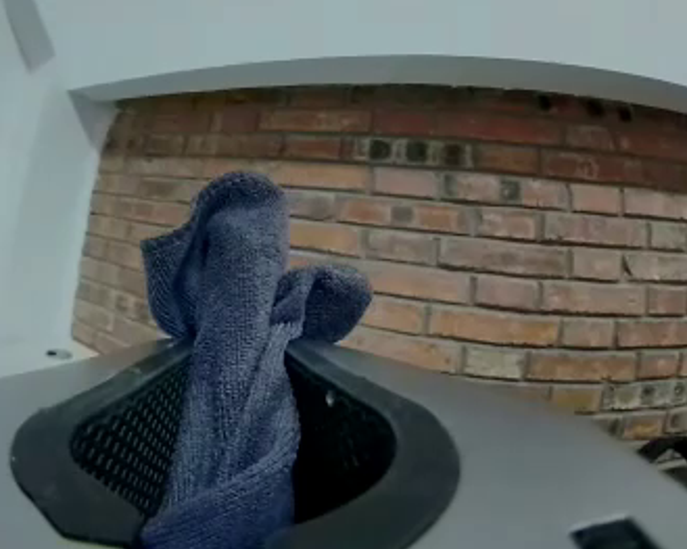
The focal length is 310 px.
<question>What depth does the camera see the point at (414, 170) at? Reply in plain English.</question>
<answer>About 57.3 centimeters.</answer>
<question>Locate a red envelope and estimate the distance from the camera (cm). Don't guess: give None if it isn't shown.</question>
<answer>None</answer>
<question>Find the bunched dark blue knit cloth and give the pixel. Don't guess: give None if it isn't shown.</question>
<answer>(230, 345)</answer>
